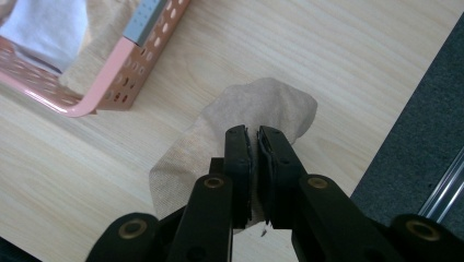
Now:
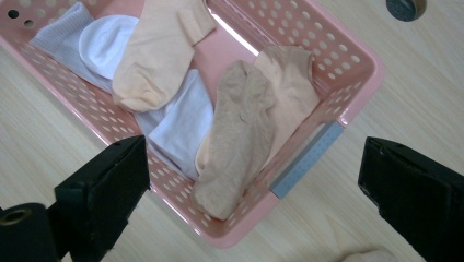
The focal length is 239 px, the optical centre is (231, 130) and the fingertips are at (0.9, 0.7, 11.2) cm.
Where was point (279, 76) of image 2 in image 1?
out of view
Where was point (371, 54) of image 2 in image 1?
out of view
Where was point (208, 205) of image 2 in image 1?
[73, 85]
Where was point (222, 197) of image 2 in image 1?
[87, 71]
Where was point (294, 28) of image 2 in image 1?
out of view
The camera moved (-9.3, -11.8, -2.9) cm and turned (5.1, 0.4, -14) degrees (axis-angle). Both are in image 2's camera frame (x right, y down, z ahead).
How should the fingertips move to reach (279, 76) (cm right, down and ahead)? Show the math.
In image 1: out of view, so can't triangulate
Depth by eye ~ 27.7 cm
Right of the camera = (x - centre x) * depth / focal length = (279 - 231) * 27.7 / 239 = 5.6 cm
Down from the camera = (y - centre y) * depth / focal length = (76 - 130) * 27.7 / 239 = -6.3 cm
From the fingertips = (right, down, depth) - fingertips = (5.6, -6.3, 27.7) - (0.9, 0.7, 11.2) = (4.7, -7.0, 16.5) cm
Between the fingers? no
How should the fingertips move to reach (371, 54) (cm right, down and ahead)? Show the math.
In image 1: out of view, so can't triangulate
Depth by eye ~ 20.2 cm
Right of the camera ~ 12.0 cm
Down from the camera ~ -6.6 cm
From the fingertips = (right, down, depth) - fingertips = (12.0, -6.6, 20.2) - (0.9, 0.7, 11.2) = (11.1, -7.3, 9.0) cm
Between the fingers? no
